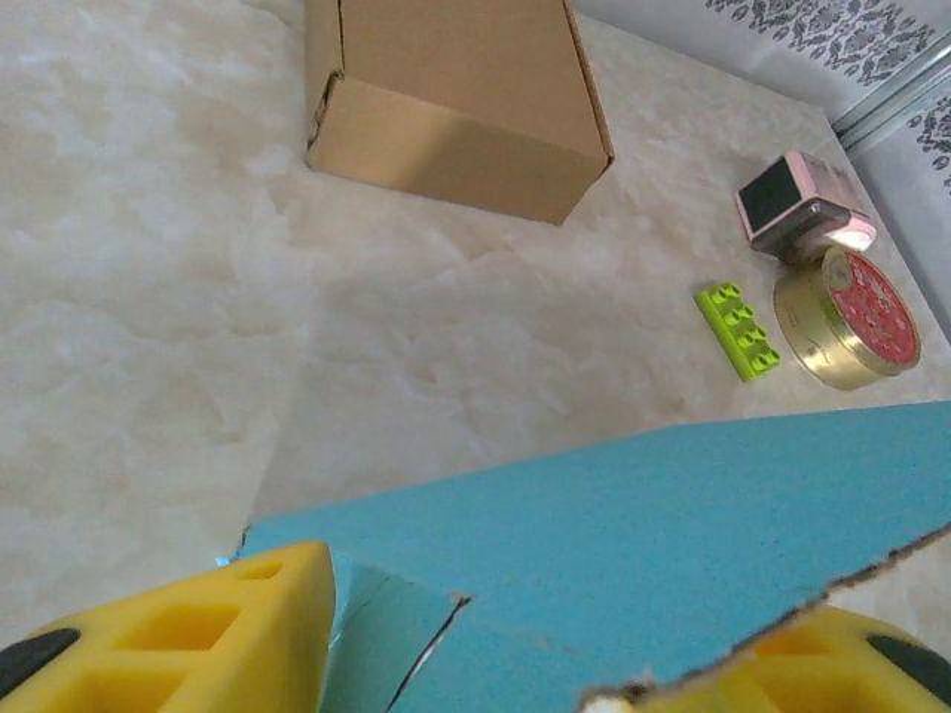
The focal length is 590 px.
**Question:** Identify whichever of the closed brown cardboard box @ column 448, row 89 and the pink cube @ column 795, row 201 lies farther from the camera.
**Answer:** the pink cube

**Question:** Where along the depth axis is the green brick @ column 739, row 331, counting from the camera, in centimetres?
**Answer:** 36.6 centimetres

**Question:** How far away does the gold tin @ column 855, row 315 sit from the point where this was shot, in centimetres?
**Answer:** 38.5 centimetres

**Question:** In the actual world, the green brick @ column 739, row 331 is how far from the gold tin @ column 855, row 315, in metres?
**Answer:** 0.090 metres

